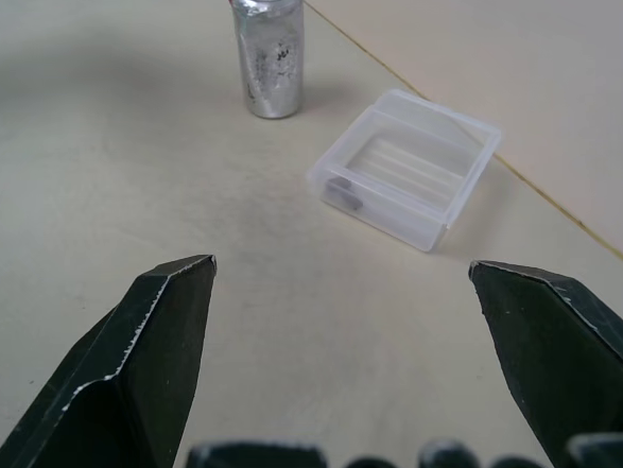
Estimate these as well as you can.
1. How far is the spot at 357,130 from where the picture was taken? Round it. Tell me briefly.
Roughly 33 centimetres.
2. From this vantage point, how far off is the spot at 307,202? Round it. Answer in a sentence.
Its depth is about 30 centimetres.
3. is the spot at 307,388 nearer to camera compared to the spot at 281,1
yes
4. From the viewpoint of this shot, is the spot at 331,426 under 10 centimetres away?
no
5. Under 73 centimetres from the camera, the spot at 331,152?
yes
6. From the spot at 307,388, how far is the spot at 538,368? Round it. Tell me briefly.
About 17 centimetres.
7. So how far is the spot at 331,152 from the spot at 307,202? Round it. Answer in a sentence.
I'd say 4 centimetres.
